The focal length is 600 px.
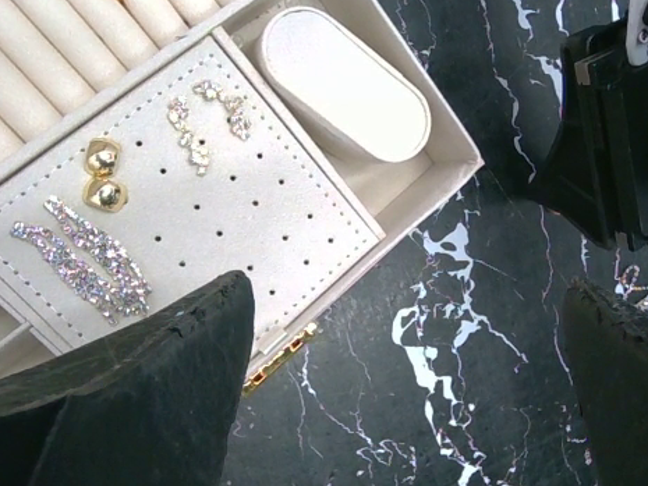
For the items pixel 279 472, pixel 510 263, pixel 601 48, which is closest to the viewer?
pixel 601 48

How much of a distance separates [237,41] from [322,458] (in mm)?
212

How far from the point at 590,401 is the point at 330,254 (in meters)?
0.125

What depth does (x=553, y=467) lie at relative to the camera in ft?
1.189

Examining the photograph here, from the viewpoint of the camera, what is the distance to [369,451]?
32.9 cm

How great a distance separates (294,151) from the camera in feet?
0.735

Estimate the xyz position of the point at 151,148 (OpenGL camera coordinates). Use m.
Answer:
(-0.057, 0.032, -0.213)

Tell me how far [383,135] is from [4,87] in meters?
0.125

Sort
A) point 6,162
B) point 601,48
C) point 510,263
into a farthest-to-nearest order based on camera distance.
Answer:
point 510,263 → point 601,48 → point 6,162

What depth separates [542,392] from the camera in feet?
1.165

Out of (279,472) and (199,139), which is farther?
(279,472)

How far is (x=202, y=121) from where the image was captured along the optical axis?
0.216m

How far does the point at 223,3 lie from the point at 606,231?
192 mm

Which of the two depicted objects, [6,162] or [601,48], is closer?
[6,162]

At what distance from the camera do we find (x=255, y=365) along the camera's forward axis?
222 mm

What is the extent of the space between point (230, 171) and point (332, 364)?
5.41 inches

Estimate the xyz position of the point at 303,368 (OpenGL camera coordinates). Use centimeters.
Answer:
(-0.9, -6.3, -31.4)

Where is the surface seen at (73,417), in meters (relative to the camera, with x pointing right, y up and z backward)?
(-0.029, -0.021, -0.078)

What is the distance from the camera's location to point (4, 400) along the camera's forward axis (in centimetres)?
7.9

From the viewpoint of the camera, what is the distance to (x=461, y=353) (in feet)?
1.108

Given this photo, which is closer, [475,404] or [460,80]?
[460,80]

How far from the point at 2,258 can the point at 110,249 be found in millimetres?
31

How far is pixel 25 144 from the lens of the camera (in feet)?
0.668
